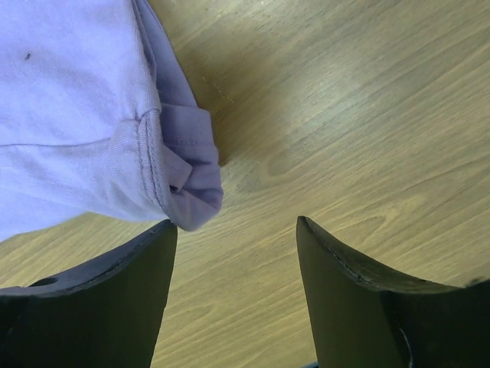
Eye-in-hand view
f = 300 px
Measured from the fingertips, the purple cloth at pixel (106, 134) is 8.0 cm away.
